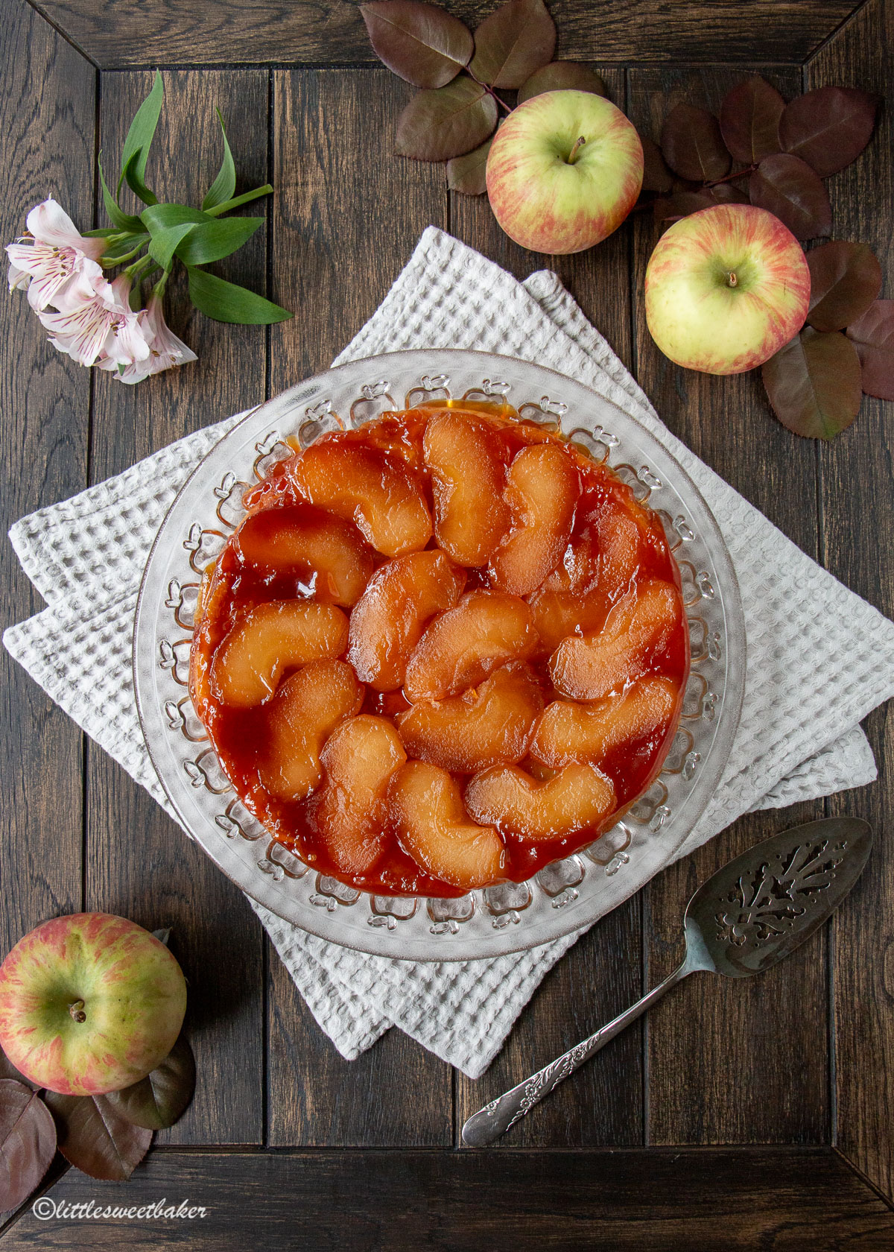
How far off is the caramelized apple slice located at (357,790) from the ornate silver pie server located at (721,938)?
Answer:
222mm
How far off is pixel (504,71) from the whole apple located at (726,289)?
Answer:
167mm
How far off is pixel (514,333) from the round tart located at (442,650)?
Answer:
199mm
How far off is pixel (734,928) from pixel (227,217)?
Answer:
448mm
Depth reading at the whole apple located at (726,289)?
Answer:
553mm
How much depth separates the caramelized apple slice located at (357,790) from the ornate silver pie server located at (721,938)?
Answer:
106mm
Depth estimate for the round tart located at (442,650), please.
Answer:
469mm
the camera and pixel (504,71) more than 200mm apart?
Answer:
yes
